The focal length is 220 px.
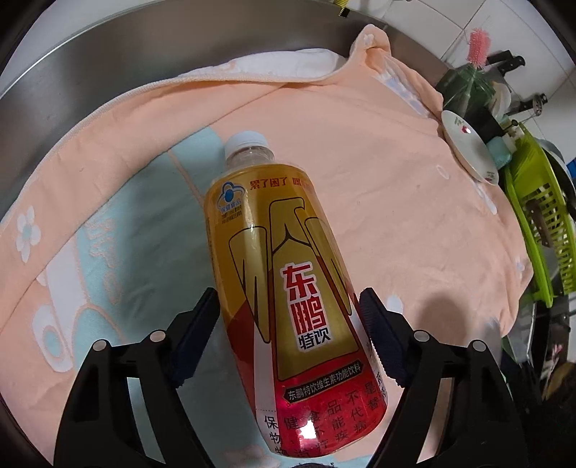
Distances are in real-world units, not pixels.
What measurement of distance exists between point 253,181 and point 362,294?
7.5cm

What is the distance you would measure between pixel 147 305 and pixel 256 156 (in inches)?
4.60

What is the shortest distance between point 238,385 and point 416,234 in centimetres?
20.3

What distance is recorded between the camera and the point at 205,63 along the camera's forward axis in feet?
0.57

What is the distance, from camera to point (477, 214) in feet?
0.85

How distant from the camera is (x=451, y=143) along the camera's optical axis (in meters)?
0.29

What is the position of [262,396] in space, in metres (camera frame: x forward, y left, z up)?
(0.068, 0.010, -0.063)

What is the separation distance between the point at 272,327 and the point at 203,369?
79 millimetres

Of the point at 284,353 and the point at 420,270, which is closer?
the point at 284,353

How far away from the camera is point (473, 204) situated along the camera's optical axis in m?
0.26

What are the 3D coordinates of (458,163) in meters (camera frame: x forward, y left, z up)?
(0.295, -0.299, 0.122)

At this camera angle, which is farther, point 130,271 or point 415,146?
point 415,146

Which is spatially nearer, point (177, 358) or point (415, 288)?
point (177, 358)

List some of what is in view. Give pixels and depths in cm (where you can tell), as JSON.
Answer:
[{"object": "steel counter", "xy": [108, 68]}, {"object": "drink bottle", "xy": [284, 288], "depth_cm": 8.2}]

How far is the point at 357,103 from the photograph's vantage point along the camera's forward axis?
10.06 inches

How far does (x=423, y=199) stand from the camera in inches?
8.69

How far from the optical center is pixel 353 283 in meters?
0.16

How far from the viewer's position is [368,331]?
90 millimetres
